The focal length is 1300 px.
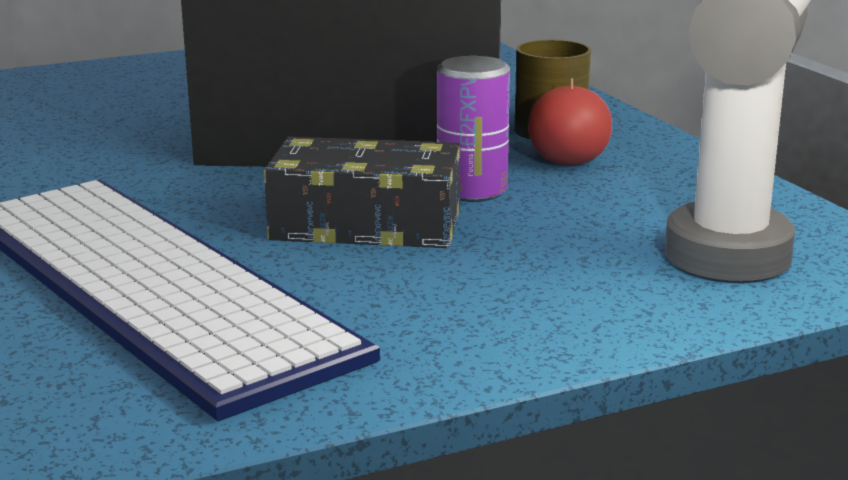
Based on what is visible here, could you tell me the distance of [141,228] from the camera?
1.087m

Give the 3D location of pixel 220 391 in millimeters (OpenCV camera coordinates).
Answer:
(-131, 97, 834)

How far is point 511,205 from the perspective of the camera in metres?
1.179

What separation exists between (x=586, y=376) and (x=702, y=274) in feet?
0.625

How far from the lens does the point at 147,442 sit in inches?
31.76

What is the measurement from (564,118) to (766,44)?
12.19 inches

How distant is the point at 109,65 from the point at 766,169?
92.5cm

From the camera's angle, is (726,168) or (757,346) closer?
(757,346)

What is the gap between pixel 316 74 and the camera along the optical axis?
123.9cm

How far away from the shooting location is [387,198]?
1.077m

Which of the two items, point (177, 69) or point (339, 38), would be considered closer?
point (339, 38)

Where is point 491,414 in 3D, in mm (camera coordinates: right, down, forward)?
(44, 114, 848)

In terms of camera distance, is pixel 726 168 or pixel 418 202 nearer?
pixel 726 168

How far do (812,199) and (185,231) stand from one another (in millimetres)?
567

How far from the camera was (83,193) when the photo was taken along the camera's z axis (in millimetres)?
1164

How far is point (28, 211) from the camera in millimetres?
1125

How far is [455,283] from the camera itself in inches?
40.28

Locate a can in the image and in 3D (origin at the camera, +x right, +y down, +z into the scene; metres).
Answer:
[476,122], at (0.047, -0.105, 1.154)
